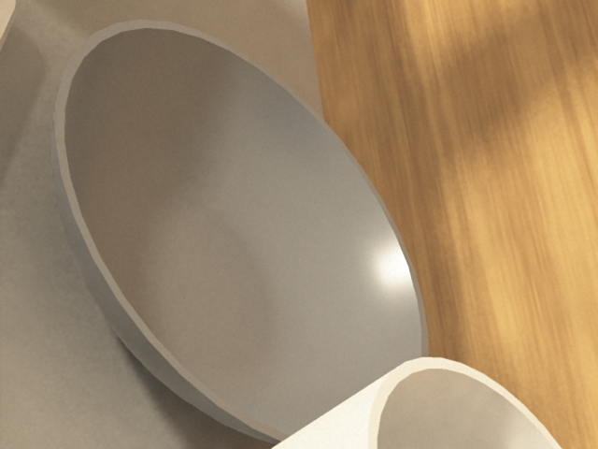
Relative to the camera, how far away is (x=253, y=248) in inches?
20.84

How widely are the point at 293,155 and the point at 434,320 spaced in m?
0.32

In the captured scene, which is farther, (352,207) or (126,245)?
(352,207)

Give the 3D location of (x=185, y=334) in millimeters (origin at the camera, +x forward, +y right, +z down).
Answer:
(483, -32, 31)

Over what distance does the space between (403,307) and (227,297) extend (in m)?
0.06

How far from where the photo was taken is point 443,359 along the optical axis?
0.41 m

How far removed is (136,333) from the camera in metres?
0.43

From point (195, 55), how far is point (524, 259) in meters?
0.33

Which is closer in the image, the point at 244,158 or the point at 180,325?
the point at 180,325

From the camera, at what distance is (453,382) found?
0.42 meters

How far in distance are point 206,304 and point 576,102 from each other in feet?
1.24

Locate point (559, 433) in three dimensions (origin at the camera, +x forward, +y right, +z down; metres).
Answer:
(0.756, 0.116, 0.093)

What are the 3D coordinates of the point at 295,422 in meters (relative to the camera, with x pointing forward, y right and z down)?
(0.481, -0.001, 0.056)

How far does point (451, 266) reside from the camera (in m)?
0.85

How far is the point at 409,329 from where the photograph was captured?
521mm

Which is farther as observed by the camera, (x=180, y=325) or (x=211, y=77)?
(x=211, y=77)

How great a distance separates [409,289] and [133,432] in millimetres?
116

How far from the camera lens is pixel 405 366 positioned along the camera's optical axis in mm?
398

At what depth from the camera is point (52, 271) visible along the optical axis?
0.46 metres

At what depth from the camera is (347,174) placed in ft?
1.78

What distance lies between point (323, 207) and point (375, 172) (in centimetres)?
38.3
